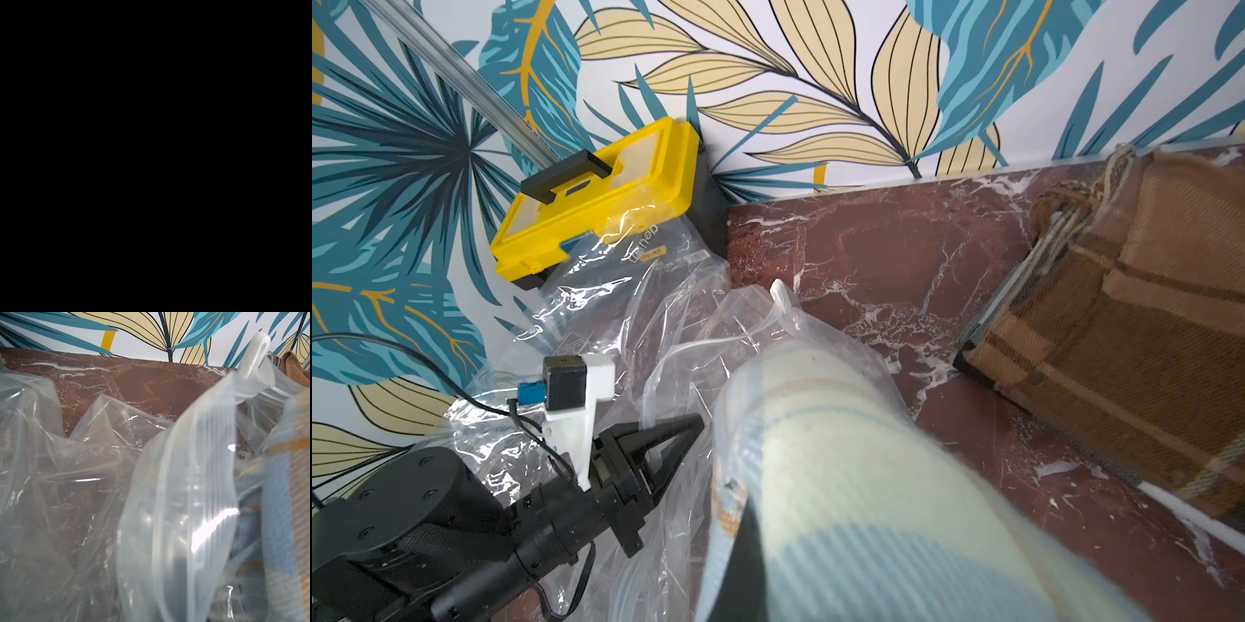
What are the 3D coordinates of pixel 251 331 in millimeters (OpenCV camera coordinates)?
(256, -336, 427)

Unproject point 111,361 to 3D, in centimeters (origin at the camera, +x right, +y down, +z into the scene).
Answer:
(-8.4, -19.5, 35.7)

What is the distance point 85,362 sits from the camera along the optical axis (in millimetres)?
339

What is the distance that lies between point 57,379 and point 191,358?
317mm

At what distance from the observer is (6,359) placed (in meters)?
0.303

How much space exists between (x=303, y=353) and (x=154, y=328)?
0.536 metres

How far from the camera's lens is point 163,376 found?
366 millimetres

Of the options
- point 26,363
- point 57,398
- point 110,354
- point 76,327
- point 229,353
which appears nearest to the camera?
point 57,398

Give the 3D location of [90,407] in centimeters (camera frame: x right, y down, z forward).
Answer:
(-9.4, -8.4, 27.7)

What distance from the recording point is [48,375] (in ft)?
0.994

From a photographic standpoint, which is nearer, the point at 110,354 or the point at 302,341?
the point at 110,354

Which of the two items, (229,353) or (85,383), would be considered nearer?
(85,383)

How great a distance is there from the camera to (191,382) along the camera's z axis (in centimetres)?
37.6

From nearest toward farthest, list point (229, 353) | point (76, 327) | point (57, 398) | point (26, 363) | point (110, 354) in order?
point (57, 398) → point (26, 363) → point (76, 327) → point (110, 354) → point (229, 353)

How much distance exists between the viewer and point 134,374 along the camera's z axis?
35.0 cm

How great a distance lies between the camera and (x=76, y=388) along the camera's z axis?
300 mm

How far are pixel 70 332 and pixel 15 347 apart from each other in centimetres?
9.6

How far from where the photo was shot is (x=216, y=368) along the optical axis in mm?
436

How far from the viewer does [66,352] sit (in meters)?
0.344

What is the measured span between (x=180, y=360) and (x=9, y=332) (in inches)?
13.04

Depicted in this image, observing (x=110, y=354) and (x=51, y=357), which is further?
(x=110, y=354)

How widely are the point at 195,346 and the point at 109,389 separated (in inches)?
10.30
